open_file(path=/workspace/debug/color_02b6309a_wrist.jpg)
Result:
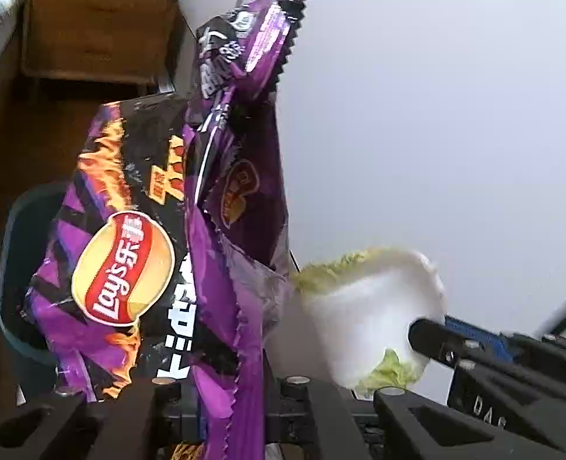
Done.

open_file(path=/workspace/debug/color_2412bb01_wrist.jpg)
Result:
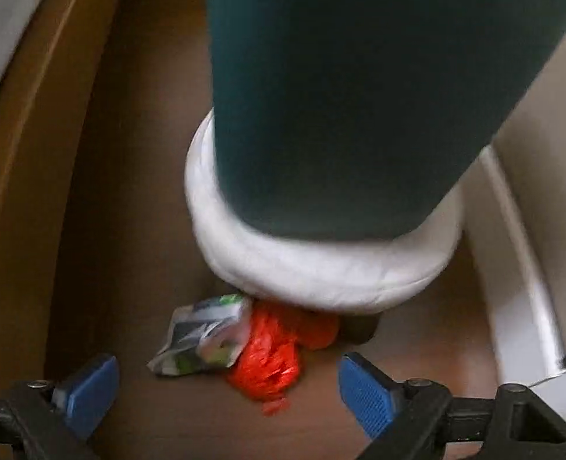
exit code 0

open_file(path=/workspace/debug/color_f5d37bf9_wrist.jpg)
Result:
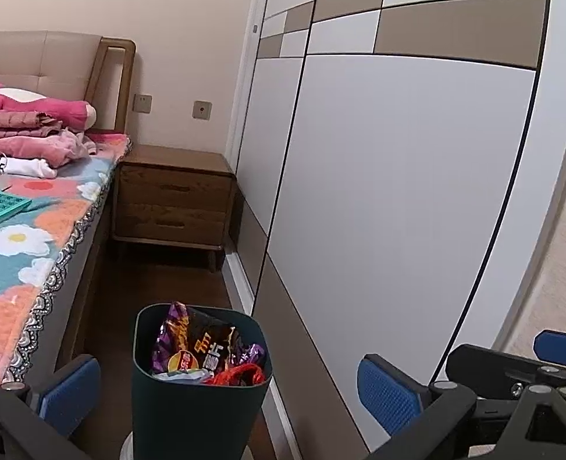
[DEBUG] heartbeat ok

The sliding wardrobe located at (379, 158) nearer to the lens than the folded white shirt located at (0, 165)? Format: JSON {"answer": true}
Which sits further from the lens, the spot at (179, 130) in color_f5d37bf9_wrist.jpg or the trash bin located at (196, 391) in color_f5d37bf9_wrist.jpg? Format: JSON {"answer": "spot at (179, 130) in color_f5d37bf9_wrist.jpg"}
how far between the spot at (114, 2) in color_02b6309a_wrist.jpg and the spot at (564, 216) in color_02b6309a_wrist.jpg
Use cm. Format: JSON {"answer_cm": 123.0}
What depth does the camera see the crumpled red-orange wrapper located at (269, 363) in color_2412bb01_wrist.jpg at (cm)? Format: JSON {"answer_cm": 44.1}
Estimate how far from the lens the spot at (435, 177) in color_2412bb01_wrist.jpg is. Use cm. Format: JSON {"answer_cm": 31.3}
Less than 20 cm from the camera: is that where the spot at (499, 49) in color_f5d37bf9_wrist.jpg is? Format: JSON {"answer": false}
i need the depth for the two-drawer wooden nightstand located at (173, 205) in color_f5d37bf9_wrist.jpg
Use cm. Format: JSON {"answer_cm": 166.4}
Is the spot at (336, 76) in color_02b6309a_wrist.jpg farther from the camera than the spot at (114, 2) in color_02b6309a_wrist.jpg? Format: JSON {"answer": false}
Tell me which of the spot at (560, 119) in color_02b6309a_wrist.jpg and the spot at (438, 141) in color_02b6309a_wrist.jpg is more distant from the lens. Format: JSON {"answer": "spot at (438, 141) in color_02b6309a_wrist.jpg"}
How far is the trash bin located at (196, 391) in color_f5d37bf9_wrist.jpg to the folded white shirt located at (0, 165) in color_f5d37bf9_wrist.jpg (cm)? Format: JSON {"answer_cm": 99.4}
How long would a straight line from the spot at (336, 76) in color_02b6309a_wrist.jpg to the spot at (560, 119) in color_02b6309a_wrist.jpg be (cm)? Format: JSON {"answer_cm": 33.4}
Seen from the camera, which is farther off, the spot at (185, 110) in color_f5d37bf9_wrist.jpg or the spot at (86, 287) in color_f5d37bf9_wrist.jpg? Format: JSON {"answer": "spot at (185, 110) in color_f5d37bf9_wrist.jpg"}
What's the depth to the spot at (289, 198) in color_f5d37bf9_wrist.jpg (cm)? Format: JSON {"answer_cm": 117.4}
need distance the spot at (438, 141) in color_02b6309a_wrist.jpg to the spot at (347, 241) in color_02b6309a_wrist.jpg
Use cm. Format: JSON {"answer_cm": 18.2}
